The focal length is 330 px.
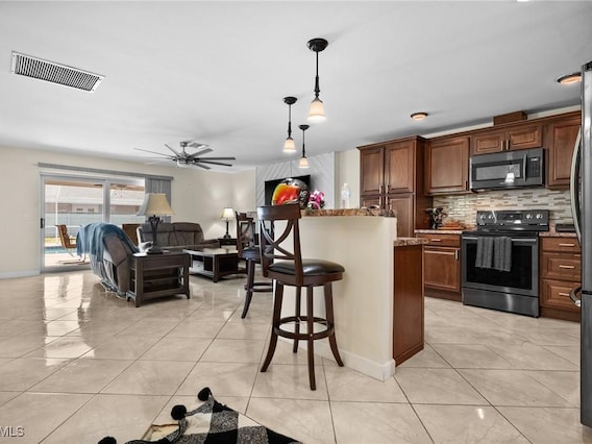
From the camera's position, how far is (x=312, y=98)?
3.54m

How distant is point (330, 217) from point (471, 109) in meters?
2.75

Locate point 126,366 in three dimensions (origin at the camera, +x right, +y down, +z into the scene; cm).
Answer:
(-112, 96, 214)

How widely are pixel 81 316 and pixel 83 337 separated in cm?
74

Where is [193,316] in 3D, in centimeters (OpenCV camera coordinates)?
(-105, 96, 331)

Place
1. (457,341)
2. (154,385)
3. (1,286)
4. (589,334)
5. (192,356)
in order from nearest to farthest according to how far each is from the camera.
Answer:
(589,334), (154,385), (192,356), (457,341), (1,286)

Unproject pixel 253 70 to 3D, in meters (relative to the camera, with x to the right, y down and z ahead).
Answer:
(-0.37, -1.34, 2.88)

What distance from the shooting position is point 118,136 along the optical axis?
16.3ft

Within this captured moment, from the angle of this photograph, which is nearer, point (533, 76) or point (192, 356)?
point (192, 356)

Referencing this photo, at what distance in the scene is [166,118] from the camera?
4.20 metres

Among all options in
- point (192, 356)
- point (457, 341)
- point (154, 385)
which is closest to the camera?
point (154, 385)

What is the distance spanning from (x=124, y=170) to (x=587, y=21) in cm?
738

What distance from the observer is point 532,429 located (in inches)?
61.9

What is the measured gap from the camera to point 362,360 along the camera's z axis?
2.12 m

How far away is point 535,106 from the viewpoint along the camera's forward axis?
3841 millimetres

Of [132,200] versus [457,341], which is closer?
[457,341]

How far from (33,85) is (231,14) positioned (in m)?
2.40

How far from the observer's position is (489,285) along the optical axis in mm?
3830

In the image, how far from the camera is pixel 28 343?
8.25 ft

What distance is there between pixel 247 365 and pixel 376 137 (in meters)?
4.13

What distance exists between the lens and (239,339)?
2.68 meters

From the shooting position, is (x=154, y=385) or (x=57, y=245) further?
(x=57, y=245)

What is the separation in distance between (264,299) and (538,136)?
12.1 ft
